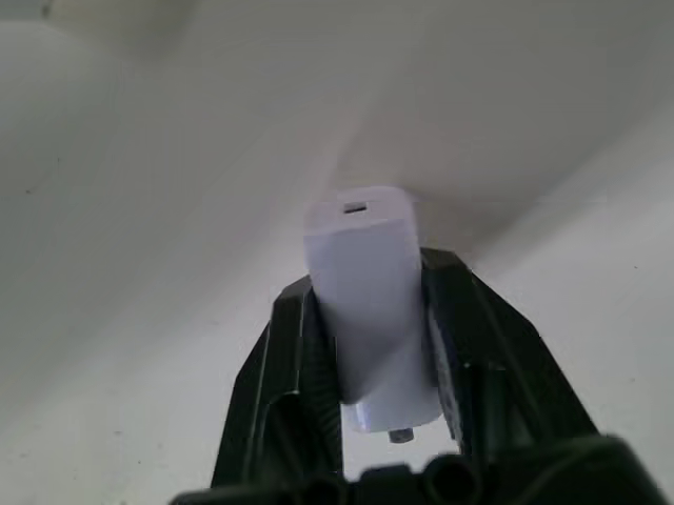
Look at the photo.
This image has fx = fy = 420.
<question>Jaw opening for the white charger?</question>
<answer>0.019 m</answer>
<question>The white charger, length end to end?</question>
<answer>0.051 m</answer>
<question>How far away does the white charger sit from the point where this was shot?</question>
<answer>0.078 m</answer>
